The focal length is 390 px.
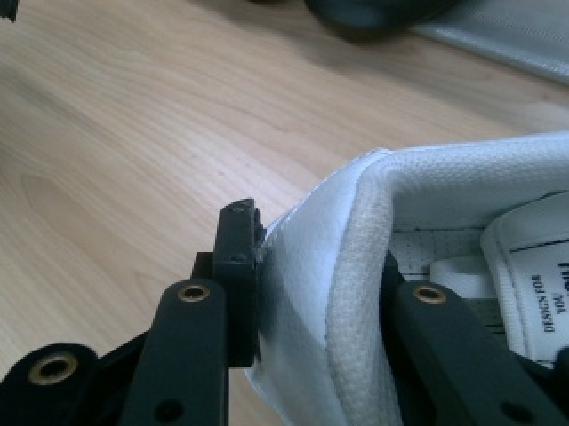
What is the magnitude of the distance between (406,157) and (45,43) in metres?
0.36

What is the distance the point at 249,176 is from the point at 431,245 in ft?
0.41

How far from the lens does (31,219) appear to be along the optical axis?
0.25 meters

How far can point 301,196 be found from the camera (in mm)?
232

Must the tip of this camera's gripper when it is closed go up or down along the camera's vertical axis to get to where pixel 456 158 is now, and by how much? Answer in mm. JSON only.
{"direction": "up", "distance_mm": 18}

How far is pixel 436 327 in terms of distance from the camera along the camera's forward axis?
2.56 inches

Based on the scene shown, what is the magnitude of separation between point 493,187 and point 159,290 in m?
0.18

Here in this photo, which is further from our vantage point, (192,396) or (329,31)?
(329,31)

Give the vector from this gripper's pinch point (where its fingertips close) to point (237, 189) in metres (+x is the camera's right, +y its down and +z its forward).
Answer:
(-0.030, -0.021, 0.127)

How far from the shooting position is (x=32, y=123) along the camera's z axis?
0.29m

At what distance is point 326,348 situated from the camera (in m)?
0.07

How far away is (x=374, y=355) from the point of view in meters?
0.07

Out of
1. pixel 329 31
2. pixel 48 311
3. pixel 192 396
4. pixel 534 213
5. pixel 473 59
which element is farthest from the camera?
pixel 329 31

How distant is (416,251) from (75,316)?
0.19 meters

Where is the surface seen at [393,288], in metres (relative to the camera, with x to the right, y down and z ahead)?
(0.022, 0.016, 0.081)

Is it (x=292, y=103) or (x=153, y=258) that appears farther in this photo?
(x=292, y=103)

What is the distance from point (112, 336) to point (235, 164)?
126 millimetres

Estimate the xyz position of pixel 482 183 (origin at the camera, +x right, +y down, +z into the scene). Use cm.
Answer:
(4.4, -0.7, 8.9)

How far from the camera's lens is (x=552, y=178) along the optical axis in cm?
8.9

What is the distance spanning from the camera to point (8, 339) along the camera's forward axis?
220 millimetres

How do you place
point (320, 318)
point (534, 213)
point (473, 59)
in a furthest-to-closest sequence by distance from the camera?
point (473, 59) → point (534, 213) → point (320, 318)

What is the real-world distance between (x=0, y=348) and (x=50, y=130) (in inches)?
6.23

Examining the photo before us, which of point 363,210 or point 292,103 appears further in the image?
point 292,103

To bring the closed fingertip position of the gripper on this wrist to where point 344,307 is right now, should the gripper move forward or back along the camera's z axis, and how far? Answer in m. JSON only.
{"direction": "back", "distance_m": 0.040}

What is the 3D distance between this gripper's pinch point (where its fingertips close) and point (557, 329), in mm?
85

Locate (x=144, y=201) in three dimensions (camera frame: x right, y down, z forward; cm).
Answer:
(-9.1, -0.8, 24.5)

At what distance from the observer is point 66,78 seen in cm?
30.1
